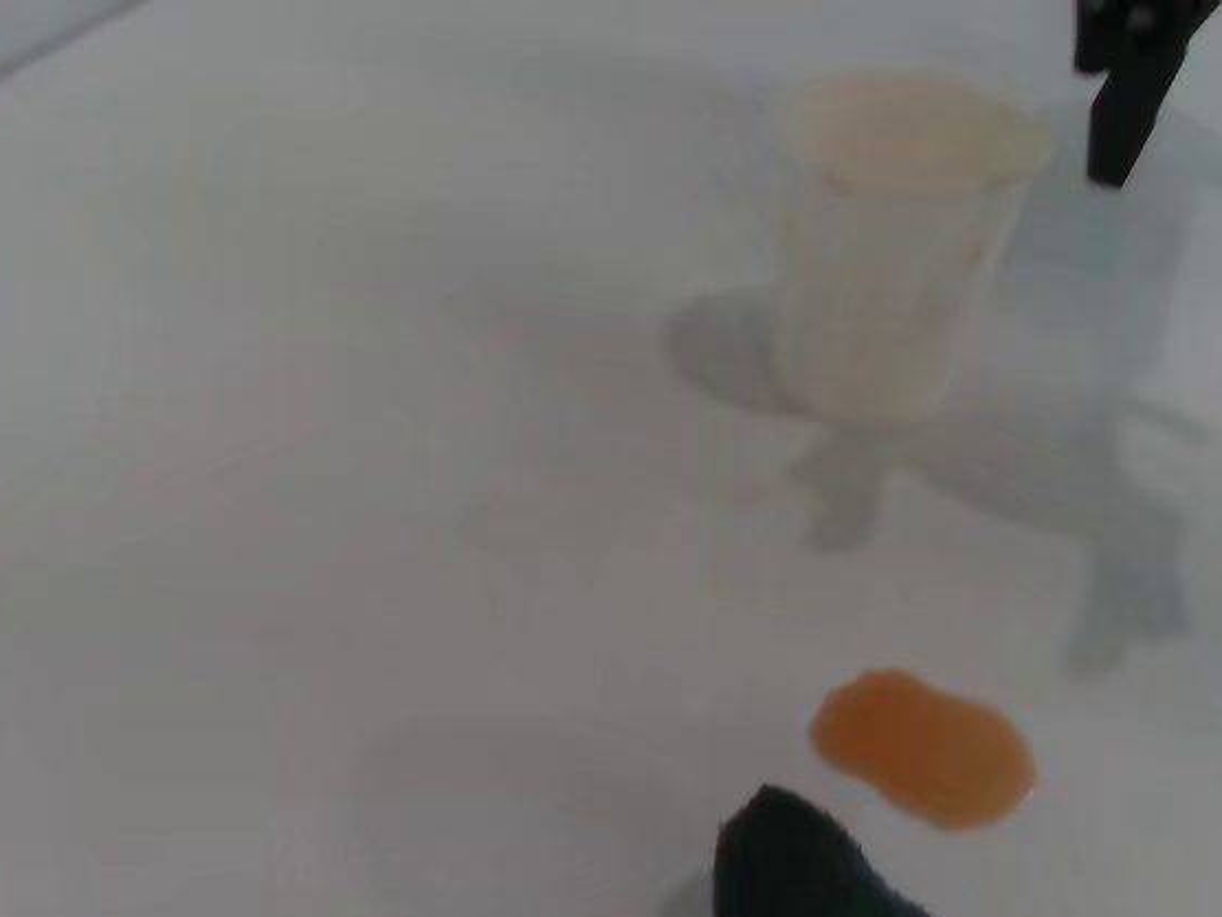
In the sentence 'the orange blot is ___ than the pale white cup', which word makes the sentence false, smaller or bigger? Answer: bigger
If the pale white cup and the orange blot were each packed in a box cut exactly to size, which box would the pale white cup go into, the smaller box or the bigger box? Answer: the bigger box
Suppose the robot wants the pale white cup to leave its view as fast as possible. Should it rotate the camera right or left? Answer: left
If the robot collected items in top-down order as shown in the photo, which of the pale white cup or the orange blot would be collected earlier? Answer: the pale white cup
